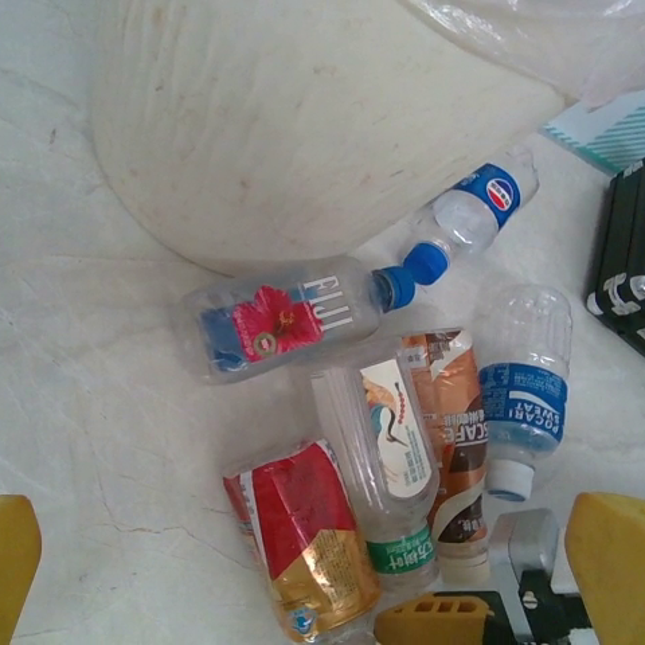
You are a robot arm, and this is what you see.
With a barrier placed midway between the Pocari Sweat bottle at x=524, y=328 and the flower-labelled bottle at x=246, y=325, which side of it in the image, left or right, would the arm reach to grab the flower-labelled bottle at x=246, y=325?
Left.

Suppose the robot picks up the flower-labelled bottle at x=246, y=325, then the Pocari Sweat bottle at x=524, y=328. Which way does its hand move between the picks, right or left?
Right.

